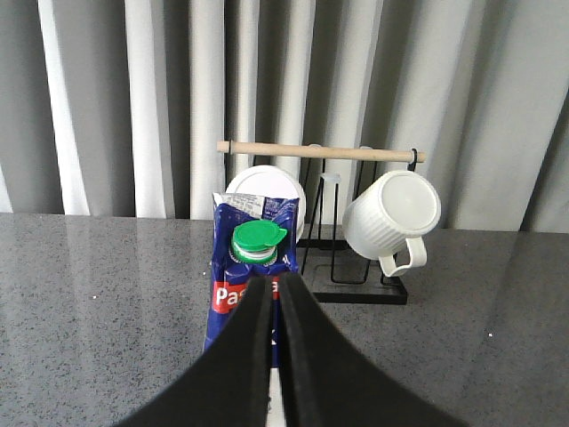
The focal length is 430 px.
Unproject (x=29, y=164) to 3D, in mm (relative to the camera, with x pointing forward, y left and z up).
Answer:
(655, 380, 44)

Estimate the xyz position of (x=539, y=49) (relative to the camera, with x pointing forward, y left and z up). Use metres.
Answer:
(0.623, -0.360, 0.205)

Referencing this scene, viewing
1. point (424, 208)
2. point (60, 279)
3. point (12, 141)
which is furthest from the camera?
point (12, 141)

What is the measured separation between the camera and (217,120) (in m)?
0.60

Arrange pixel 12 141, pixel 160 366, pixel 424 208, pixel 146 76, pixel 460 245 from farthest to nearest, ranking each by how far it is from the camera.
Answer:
pixel 460 245 > pixel 12 141 > pixel 146 76 > pixel 424 208 > pixel 160 366

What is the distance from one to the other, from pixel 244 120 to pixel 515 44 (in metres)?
0.40

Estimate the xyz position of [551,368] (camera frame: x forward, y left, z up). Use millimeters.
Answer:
(459, -279, -183)

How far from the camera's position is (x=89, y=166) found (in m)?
0.64

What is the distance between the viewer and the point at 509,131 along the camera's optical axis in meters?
0.68

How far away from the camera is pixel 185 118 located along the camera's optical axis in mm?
642

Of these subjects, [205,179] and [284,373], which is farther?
[205,179]

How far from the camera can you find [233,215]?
0.961 ft

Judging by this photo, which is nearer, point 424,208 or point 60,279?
point 424,208

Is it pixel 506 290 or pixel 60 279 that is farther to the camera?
pixel 506 290

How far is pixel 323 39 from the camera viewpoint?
2.002 feet

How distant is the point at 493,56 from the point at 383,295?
0.39 m

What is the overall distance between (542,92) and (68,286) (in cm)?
69.5

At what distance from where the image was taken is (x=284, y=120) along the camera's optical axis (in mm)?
625

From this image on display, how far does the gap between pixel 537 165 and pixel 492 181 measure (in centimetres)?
6.8

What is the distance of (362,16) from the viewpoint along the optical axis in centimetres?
57.6

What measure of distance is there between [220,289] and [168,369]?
0.20 m

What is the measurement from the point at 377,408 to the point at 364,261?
0.57m

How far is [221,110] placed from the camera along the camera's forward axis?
60.2cm
